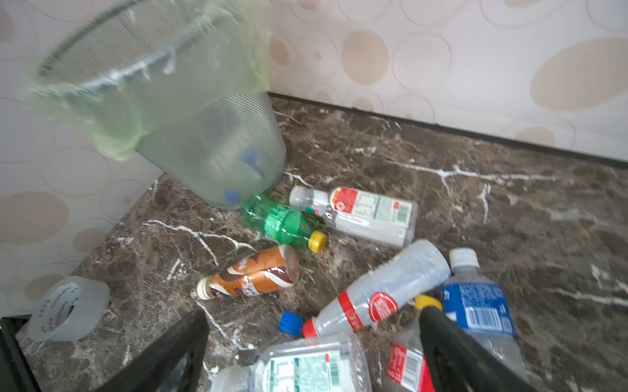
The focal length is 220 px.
What lateral correction lines the TCP up with the green bottle located at (273, 218)? A rough figure will do. Answer in a sentence.

The off-center distance of the green bottle located at (273, 218) from the gripper centerline is 65 millimetres left.

How much do the fingers need to go left or right to get in line with the yellow cap located at (422, 298)? A rough figure will do. Answer in a sentence.

The lateral offset of the yellow cap located at (422, 298) from the gripper fingertips is 135 millimetres right.

Is the brown bottle located at (265, 272) on the gripper's right or left side? Answer in a sentence.

With respect to the fingers, the brown bottle located at (265, 272) is located on the left.

Project the fingertip-to-yellow cap located at (422, 298) vector onto the approach axis: how long is it? A rough figure will do. Answer in a sentence.

The fingertips would draw level with the yellow cap located at (422, 298) after a forward move of 129 millimetres.

How far does the hand need to go straight ahead to be even with the green bottle located at (273, 218)? A rough figure will do. Answer in a sentence.

Counting only the direction the gripper points, the green bottle located at (273, 218) is ahead of the jaw tips by 236 millimetres.

Let me know the depth of the brown bottle located at (265, 272). A rough figure will do. Answer in a sentence.

The brown bottle located at (265, 272) has a depth from the camera of 309 millimetres.

